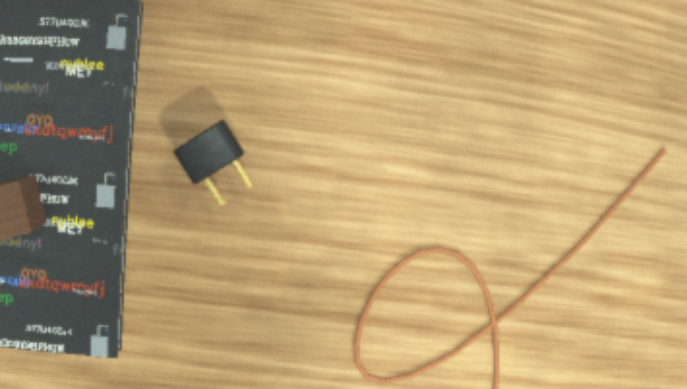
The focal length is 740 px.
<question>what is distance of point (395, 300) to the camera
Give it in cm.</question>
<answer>45.0 cm</answer>
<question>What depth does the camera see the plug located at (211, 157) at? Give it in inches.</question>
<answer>15.8 in</answer>
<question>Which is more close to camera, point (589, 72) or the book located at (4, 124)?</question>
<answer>the book located at (4, 124)</answer>
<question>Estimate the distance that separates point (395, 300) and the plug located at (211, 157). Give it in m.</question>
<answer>0.144 m</answer>
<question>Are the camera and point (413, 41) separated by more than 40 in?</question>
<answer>no</answer>
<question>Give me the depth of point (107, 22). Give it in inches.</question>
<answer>15.3 in</answer>
